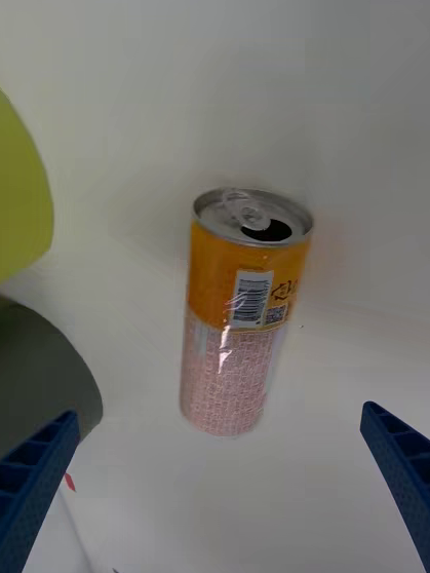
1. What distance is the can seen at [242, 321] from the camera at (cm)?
Around 17.5 centimeters.
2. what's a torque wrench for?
It tightens bolts or nuts to a specific torque.
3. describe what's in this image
An opened orange and pink drink can on a plain white surface, with yellow-green and dark grey objects partly in view at the left and dark blue gripper fingers at the lower edges.
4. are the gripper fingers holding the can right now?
No, the fingers are apart and not touching it.
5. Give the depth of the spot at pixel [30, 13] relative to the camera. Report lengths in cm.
Around 22.9 centimeters.
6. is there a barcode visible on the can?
Yes, there's a barcode on a white label on its side.
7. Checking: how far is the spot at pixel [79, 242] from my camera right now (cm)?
Around 30.0 centimeters.
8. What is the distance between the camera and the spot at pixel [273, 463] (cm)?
Around 28.8 centimeters.
